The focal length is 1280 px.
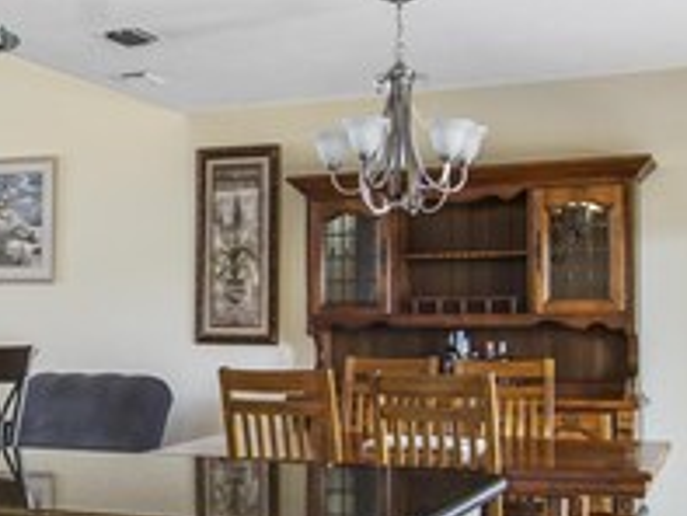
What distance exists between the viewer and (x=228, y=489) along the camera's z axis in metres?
2.27

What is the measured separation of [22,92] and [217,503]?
223 inches

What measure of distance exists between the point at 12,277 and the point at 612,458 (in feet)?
13.3

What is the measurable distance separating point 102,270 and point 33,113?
1.02 metres

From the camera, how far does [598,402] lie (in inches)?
239

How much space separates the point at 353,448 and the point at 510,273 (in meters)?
2.16

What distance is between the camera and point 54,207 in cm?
726

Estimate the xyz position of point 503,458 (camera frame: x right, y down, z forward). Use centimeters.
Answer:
(50, 65, 423)

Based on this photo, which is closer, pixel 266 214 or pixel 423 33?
pixel 423 33

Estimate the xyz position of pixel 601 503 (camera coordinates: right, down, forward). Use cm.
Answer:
(111, 110, 591)

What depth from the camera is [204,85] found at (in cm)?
644

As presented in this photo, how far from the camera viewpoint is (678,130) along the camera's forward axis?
6.44m

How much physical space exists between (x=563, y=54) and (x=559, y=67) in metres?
0.31

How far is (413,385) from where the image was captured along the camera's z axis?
4104 mm

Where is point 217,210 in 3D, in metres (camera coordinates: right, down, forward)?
(-0.70, -0.26, 7.04)

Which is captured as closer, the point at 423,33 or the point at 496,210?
the point at 423,33

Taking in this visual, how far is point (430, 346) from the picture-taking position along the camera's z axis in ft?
21.8

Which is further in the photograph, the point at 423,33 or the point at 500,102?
the point at 500,102

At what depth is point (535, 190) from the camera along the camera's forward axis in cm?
626

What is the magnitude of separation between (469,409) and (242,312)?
3068 mm

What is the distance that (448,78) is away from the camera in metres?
6.51
